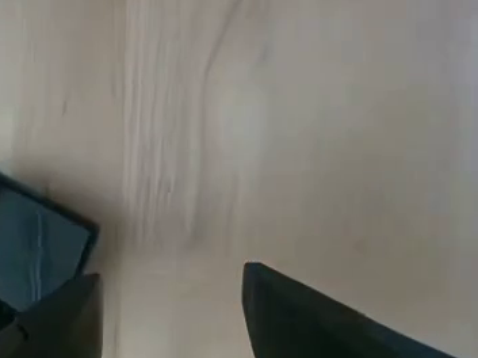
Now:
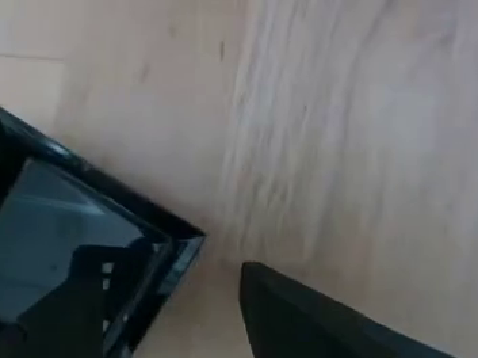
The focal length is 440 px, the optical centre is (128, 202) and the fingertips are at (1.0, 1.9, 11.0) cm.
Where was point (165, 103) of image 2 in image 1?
[81, 130]
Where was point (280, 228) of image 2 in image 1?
[168, 212]
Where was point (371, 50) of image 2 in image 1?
[213, 77]
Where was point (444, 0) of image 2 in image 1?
[257, 25]
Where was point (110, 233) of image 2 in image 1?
[60, 229]
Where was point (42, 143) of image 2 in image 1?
[0, 175]
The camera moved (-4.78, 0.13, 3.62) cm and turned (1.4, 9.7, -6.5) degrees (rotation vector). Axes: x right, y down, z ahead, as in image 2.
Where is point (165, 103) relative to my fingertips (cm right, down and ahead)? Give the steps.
In image 1: (81, 130)
Lens distortion: small
Without the rotation = (81, 130) rotated by (-1.4, -9.7, 6.5) degrees = (12, 130)
Shift in x = 12 - 165 = -153 px
Pixels from centre = 12 - 128 = -116 px
Depth = (focal length × move right - pixels from centre × move ahead) / shift = (440 × (-4.78) - (-116) × 3.62) / (-153) = (-2103.2 - (-419.92)) / (-153) = -1683.28 / (-153) = 11.0 cm
Right of the camera = (x - centre x) × depth / focal length = (165 - 128) × 11.0 / 440 = 0.9 cm
Down from the camera = (y - centre y) × depth / focal length = (103 - 202) × 11.0 / 440 = -2.5 cm
From the fingertips = (right, down, depth) - fingertips = (0.9, -2.5, 11.0) - (1.0, 1.9, 11.0) = (-0.1, -4.4, 0.0) cm
Would closing now pinch that exact spot? no
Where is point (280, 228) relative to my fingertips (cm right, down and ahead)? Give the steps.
In image 1: (168, 212)
Lens distortion: small
Without the rotation = (168, 212) rotated by (-1.4, -9.7, 6.5) degrees = (91, 223)
Shift in x = 91 - 280 = -189 px
Pixels from centre = 91 - 128 = -37 px
Depth = (focal length × move right - pixels from centre × move ahead) / shift = (440 × (-4.78) - (-37) × 3.62) / (-189) = (-2103.2 - (-133.94)) / (-189) = -1969.26 / (-189) = 10.4 cm
Right of the camera = (x - centre x) × depth / focal length = (280 - 128) × 10.4 / 440 = 3.6 cm
Down from the camera = (y - centre y) × depth / focal length = (228 - 202) × 10.4 / 440 = 0.6 cm
From the fingertips = (right, down, depth) - fingertips = (3.6, 0.6, 10.4) - (1.0, 1.9, 11.0) = (2.6, -1.3, -0.6) cm
Would closing now pinch that exact spot? maybe
